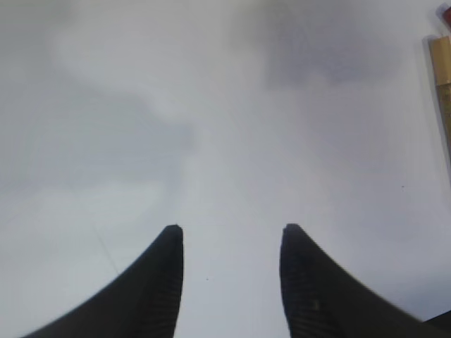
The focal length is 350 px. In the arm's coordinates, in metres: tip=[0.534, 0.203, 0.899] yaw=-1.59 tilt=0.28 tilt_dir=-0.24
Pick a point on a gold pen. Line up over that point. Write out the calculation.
Gold pen: at (444, 77)
Where the gripper would land: (218, 184)
Error right in the picture ≈ 0.158 m
Error up in the picture ≈ 0.077 m
Picture right, in the arm's axes = (cos(yaw), sin(yaw)) = (cos(-1.59), sin(-1.59)) = (-0.019, -1.000)
Picture up, in the arm's axes = (-sin(yaw), cos(yaw)) = (1.000, -0.019)
Move = error right * picture right + error up * picture up = 0.158 * (-0.019, -1.000) + 0.077 * (1.000, -0.019) = (0.074, -0.159) m
Goal = tip + move = (0.534, 0.203) + (0.074, -0.159) = (0.608, 0.044) m
Distance to move = sqrt(0.074^2 + (-0.159)^2) = 0.175 m
Lined up already (within 0.02 m)? 0.175 >= 0.02, so no
